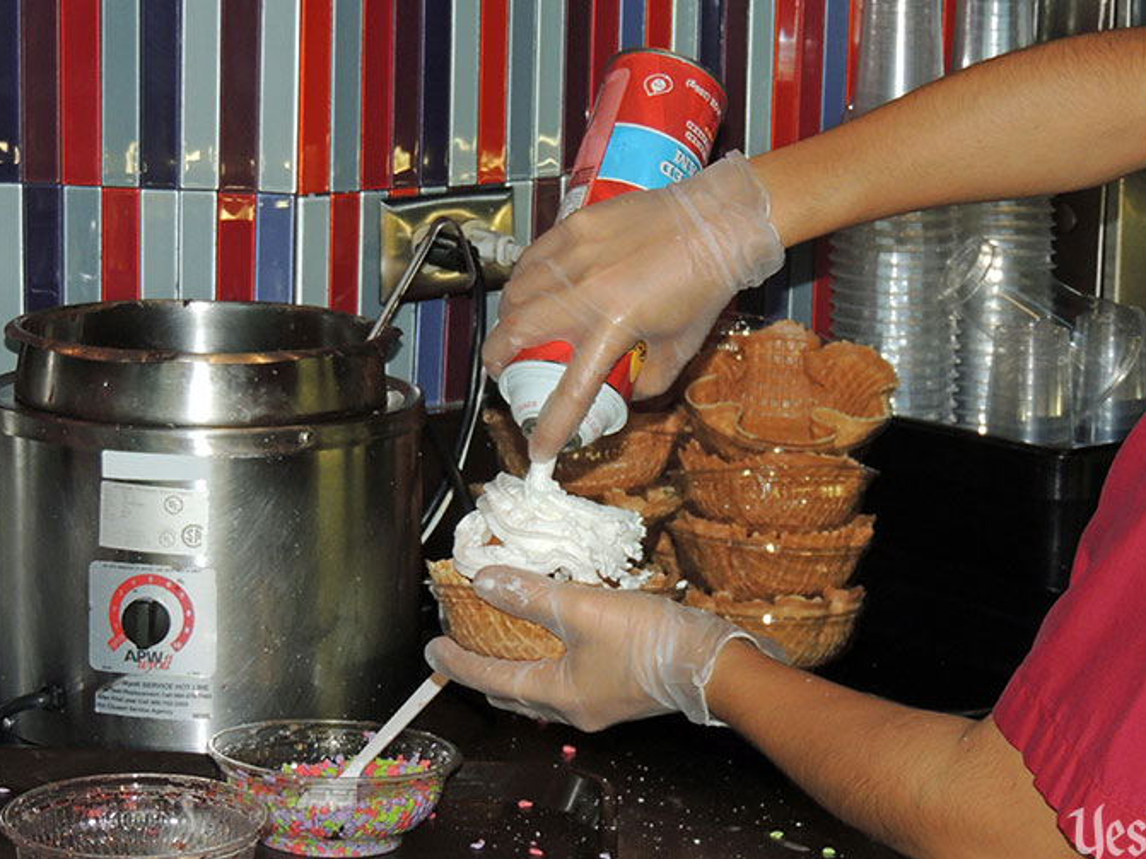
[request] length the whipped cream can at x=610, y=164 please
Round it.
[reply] It's about 0.2 m long.
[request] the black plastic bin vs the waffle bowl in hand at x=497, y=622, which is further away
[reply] The more distant is the black plastic bin.
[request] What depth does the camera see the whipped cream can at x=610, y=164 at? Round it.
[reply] The depth is 1.4 m.
